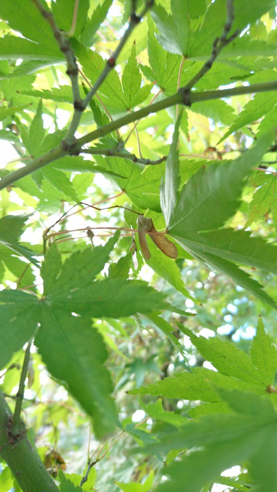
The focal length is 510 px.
The straight-line distance between the leaf stem near x=21, y=388 and the winged maple seed near x=155, y=238 is 7 cm.
Of the pair pixel x=43, y=313 and the leaf stem near x=21, y=388, the one farther out is the leaf stem near x=21, y=388.
The segment joining pixel x=43, y=313 and pixel x=8, y=267 has a length of 9 cm.
The camera's distance to pixel x=8, y=267 comes out to 23 cm.
The winged maple seed near x=155, y=238 lies at roughly 17 cm from the camera.
